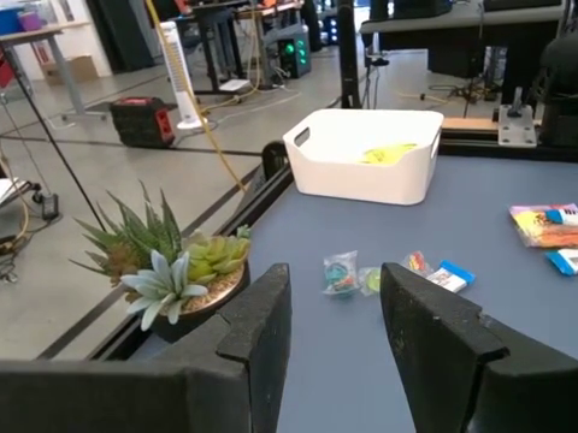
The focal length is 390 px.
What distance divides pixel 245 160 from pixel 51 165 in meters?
1.75

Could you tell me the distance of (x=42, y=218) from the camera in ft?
8.32

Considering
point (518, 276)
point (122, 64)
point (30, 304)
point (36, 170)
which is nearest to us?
point (518, 276)

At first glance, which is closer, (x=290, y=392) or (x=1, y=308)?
(x=290, y=392)

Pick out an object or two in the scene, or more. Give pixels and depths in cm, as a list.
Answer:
- plant [174,267]: 28.6 cm

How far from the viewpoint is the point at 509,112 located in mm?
640

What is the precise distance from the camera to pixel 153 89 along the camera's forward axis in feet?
16.05

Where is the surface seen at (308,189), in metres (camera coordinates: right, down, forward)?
(0.028, -0.037, 0.542)

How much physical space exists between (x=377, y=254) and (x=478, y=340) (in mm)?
357

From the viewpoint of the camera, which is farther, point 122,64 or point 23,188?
point 122,64

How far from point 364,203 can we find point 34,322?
174.0 cm

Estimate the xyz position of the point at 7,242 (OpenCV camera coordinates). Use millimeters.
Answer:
(-1615, 150, 2277)

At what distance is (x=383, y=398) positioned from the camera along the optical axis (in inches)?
10.77

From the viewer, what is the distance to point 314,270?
406 mm

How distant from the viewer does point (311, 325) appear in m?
0.34

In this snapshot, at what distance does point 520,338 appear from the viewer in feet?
0.21

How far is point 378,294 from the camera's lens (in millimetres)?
363

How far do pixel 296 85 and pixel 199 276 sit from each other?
443.7 centimetres
